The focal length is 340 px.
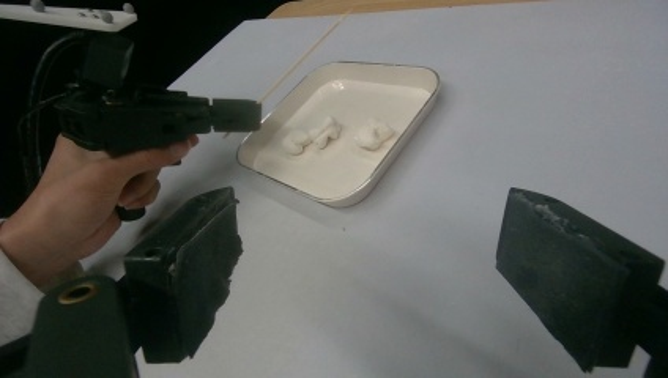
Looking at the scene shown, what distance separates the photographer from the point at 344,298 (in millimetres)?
206

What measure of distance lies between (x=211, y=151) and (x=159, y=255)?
331 mm

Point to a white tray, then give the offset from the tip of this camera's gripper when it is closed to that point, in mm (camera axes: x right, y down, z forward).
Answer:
[429,87], offset (71, -91, 173)

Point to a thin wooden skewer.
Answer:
(303, 59)

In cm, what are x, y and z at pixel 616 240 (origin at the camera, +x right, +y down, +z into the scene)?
(5.5, 1.0, 6.6)

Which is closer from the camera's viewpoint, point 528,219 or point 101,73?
point 528,219

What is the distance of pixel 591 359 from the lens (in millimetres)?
67

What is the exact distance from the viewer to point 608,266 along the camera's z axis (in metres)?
0.06

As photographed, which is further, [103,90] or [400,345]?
[103,90]

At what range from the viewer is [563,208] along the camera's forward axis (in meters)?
0.08

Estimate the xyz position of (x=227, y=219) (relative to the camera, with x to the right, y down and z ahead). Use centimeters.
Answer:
(-2.7, 0.8, 8.6)

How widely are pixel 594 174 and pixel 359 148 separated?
0.511 feet

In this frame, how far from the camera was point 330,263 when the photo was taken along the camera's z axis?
22.5 centimetres

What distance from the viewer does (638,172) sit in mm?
185

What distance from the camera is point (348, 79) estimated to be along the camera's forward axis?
1.147ft

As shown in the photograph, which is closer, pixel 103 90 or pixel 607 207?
pixel 607 207

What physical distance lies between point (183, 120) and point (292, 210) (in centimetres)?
10.4

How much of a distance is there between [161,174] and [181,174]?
1.39 inches

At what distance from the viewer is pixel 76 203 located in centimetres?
24.2
